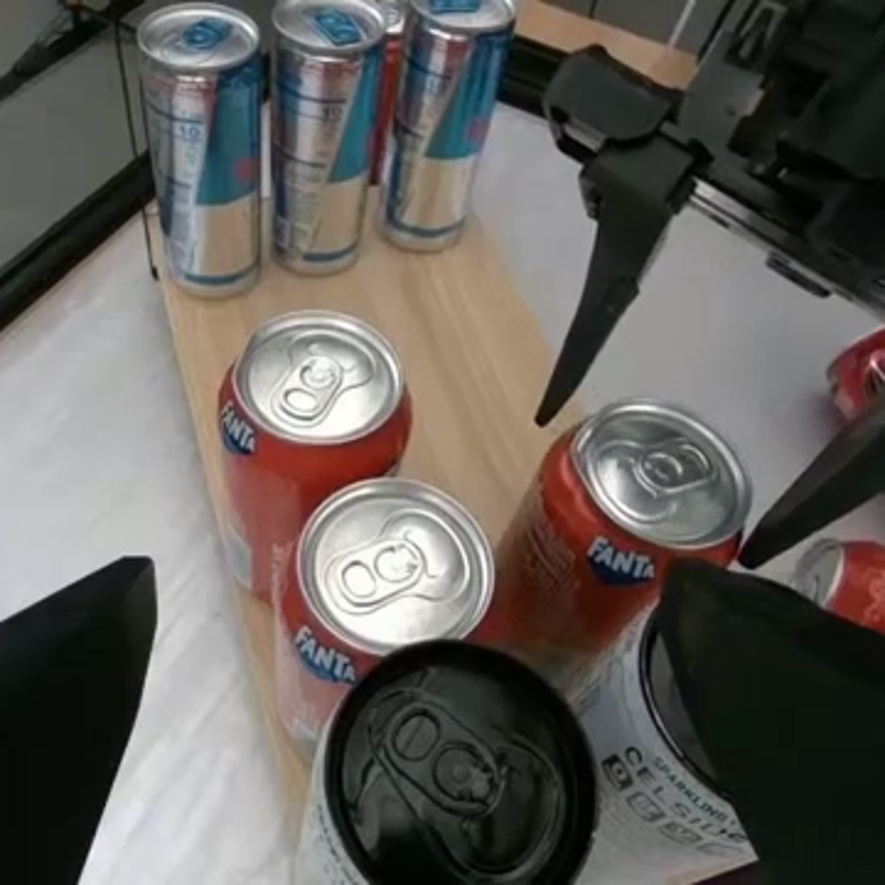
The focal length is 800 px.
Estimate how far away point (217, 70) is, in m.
0.329
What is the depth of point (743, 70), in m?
0.206
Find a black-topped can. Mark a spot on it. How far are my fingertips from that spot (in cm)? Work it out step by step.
Where the fingertips would meet: at (402, 589), depth ≈ 11.0 cm
Black-topped can: at (451, 802), depth ≈ 15.2 cm
Forward = object depth - fingertip depth = 15.2 - 11.0 = 4.2 cm
Right of the fingertips ≈ 1.3 cm
Down from the fingertips ≈ 4.8 cm
Straight-line distance = √(forward² + right² + down²) = √(4.2² + 1.3² + 4.8²) = 6.5 cm
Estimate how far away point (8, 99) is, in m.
2.081
